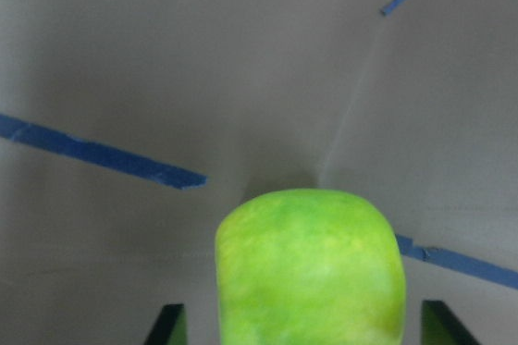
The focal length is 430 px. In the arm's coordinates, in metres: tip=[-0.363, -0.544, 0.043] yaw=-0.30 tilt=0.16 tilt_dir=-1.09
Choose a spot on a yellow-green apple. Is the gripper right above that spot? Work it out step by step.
Yellow-green apple: pixel (310, 299)
Going straight down, the gripper lands at: (301, 315)
Gap right in the image ≈ 0.001 m
Gap up in the image ≈ 0.014 m
Image right, in the arm's axes = (cos(yaw), sin(yaw)) = (cos(-0.30), sin(-0.30)) = (0.955, -0.296)
Image up, in the arm's axes = (-sin(yaw), cos(yaw)) = (0.296, 0.955)
Move = gap right × image right + gap up × image up = 0.001 × (0.955, -0.296) + 0.014 × (0.296, 0.955) = (0.005, 0.013) m
Target = tip + move = (-0.363, -0.544) + (0.005, 0.013) = (-0.358, -0.531) m
Distance to move = √(0.005² + 0.013²) = 0.014 m
Lined up (within 0.02 m)? 0.014 < 0.02, so yes
